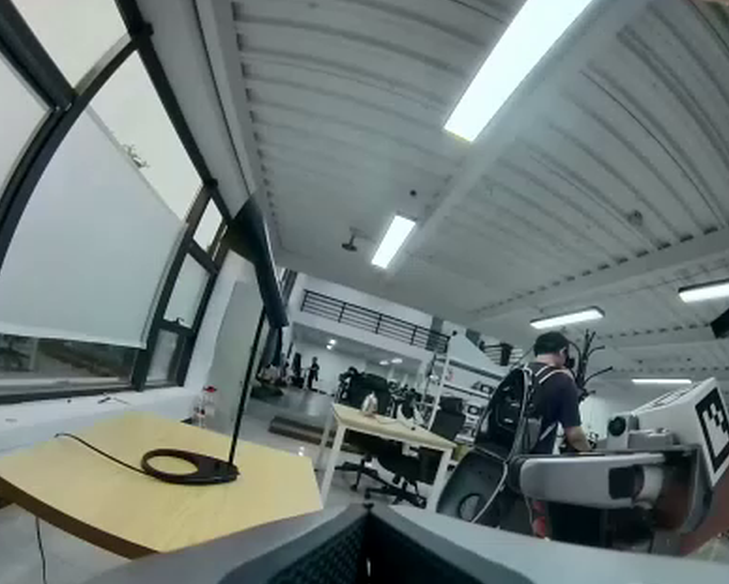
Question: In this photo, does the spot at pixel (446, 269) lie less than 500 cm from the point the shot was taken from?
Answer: yes

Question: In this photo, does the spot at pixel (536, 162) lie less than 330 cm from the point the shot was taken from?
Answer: yes

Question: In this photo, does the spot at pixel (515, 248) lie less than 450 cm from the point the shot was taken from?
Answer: yes

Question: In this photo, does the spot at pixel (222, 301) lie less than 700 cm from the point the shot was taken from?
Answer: yes

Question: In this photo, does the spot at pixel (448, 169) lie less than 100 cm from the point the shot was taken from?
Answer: no

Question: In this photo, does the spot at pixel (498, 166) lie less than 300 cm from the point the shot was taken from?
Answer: yes

